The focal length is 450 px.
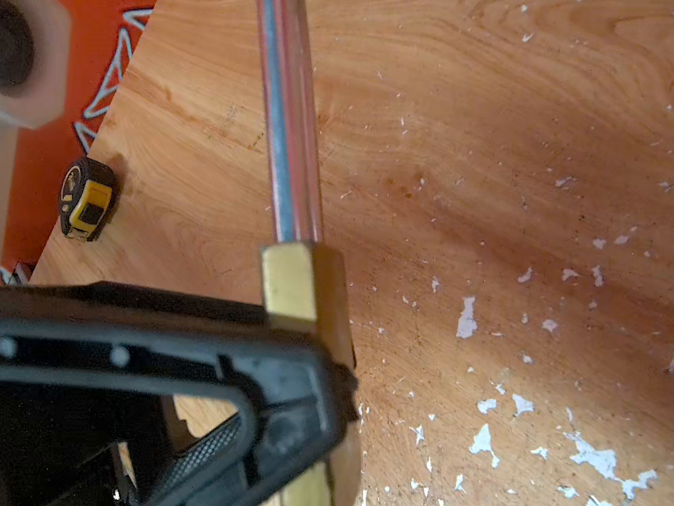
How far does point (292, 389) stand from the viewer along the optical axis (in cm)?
6.6

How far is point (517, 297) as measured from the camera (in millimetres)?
213

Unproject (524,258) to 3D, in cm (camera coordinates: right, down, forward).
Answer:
(8.9, 0.3, 21.6)

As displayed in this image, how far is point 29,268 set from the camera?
57.5 cm

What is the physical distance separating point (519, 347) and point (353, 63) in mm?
208

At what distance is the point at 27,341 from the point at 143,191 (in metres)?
0.400

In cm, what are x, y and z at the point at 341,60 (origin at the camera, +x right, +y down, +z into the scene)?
(0.3, -12.3, 32.7)

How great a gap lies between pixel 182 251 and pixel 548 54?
28.5cm

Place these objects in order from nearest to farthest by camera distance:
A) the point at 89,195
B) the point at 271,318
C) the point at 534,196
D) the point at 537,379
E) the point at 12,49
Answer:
the point at 271,318
the point at 12,49
the point at 537,379
the point at 534,196
the point at 89,195

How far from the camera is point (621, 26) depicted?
0.731ft

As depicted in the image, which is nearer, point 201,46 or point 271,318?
point 271,318

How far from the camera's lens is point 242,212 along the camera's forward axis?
344mm

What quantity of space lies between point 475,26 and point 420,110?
51 millimetres

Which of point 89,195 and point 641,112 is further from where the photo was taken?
point 89,195

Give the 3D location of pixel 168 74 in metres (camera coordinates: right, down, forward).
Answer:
(-0.169, -0.164, 0.466)

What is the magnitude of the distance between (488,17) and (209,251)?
237mm

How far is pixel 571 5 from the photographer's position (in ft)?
0.788

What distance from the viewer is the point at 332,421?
65mm

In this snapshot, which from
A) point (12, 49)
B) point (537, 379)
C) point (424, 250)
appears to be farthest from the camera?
point (424, 250)

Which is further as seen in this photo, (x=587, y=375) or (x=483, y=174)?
(x=483, y=174)

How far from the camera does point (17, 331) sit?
0.062 m

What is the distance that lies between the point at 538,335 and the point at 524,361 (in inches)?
0.49

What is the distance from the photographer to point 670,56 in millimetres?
207
